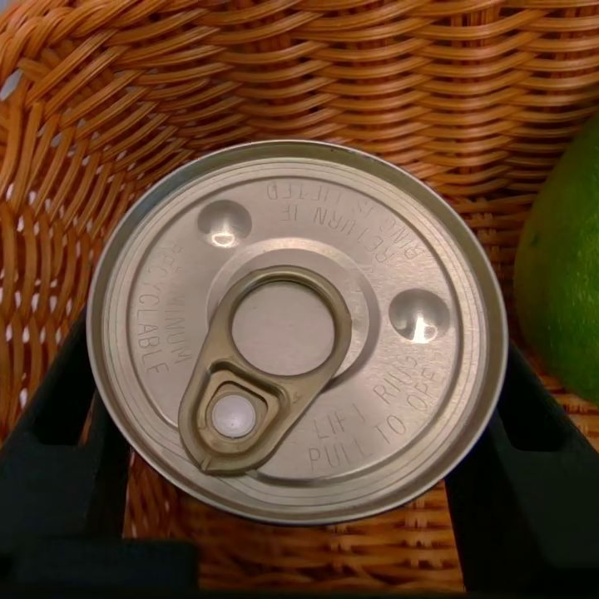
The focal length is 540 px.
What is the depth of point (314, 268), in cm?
8.8
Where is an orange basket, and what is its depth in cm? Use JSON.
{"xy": [104, 88], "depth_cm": 14.3}
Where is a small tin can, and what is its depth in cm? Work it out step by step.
Location: (296, 313)
Opposite edges: (98, 266), (495, 398)
Apparent size = sqrt((495 - 98)^2 + (398 - 266)^2) = 418 px
True size ≈ 6.6 cm
Distance = focal length * true size / apparent size = 540 * 6.6 / 418 = 8.5 cm
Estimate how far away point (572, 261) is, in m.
0.116
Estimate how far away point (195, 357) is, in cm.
8.5
